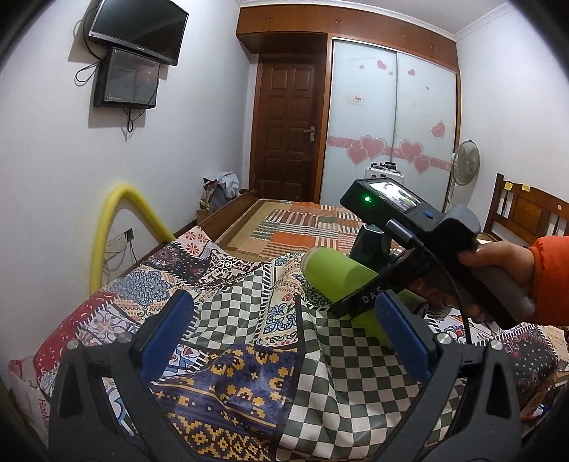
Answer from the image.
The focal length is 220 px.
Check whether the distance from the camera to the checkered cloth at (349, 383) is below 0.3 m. yes
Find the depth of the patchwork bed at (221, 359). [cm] 15.1 cm
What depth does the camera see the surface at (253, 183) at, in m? 2.960 m
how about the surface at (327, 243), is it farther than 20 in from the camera yes
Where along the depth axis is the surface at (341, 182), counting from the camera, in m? 2.169 m
